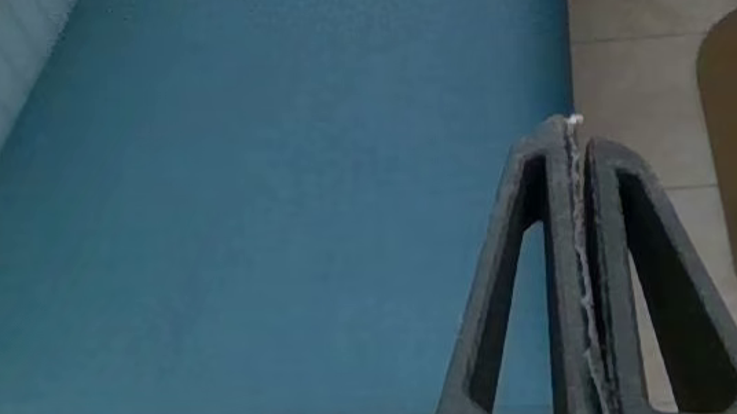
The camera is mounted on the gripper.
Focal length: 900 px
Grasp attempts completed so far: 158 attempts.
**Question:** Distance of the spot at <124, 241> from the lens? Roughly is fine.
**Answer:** Somewhere near 73 centimetres.

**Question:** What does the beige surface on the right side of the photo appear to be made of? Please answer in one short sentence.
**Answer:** It appears to be made of tiles.

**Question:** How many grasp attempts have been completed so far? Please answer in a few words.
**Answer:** 158 attempts

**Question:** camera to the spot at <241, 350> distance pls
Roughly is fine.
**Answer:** 64 centimetres.

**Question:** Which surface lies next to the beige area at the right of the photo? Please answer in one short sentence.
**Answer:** A large blue surface lies next to the beige area.

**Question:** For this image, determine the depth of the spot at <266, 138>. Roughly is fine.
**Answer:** Somewhere near 77 centimetres.

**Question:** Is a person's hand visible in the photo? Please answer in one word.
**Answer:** No

